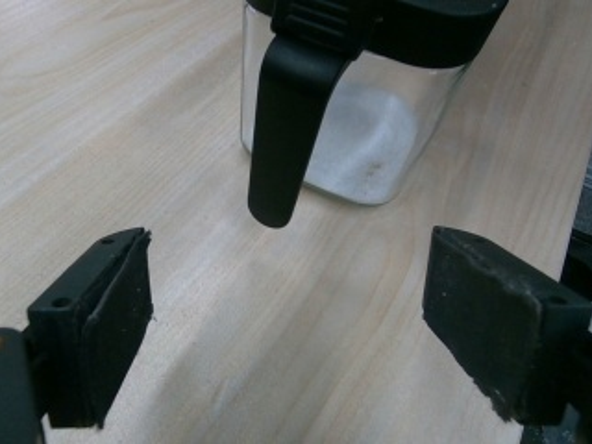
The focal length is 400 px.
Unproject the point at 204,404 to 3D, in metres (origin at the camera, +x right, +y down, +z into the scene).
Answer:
(-0.027, 0.054, 0.117)

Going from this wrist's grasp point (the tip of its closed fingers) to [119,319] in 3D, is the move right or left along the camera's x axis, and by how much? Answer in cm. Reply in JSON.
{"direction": "left", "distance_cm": 3.3}

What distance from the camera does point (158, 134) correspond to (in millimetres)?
178

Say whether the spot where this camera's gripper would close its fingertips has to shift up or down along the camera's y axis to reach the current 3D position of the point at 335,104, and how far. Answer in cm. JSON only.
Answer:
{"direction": "up", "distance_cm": 4.5}

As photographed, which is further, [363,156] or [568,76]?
[568,76]

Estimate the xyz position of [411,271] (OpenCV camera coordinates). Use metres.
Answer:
(0.042, 0.018, 0.154)

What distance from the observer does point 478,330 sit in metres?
0.080

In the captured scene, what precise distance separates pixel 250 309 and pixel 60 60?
0.171 m

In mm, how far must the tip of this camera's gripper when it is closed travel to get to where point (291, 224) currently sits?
45

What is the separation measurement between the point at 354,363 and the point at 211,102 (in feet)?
0.446

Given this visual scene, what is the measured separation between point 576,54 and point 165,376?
292 millimetres

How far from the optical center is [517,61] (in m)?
0.248

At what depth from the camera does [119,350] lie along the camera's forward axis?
0.076 meters

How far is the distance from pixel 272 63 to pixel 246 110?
0.201 ft

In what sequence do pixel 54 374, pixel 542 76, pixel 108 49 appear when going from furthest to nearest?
pixel 542 76
pixel 108 49
pixel 54 374

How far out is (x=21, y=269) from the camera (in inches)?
5.20

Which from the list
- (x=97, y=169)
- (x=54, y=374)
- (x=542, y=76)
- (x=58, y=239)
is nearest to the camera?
(x=54, y=374)

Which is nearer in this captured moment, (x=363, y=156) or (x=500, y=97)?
(x=363, y=156)

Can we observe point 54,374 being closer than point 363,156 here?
Yes

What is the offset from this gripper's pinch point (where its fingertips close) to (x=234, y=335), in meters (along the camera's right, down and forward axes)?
(-0.019, 0.030, 0.016)

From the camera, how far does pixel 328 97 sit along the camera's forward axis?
0.098 m

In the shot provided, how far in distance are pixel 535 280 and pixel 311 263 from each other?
0.085 meters

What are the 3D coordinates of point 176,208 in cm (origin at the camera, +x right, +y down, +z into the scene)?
(-4.8, -0.6, 15.6)

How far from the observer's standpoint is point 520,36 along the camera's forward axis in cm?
26.6

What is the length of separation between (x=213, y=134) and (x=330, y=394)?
12.0 cm

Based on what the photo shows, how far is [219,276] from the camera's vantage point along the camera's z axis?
0.464 feet

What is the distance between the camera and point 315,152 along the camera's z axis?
0.490ft
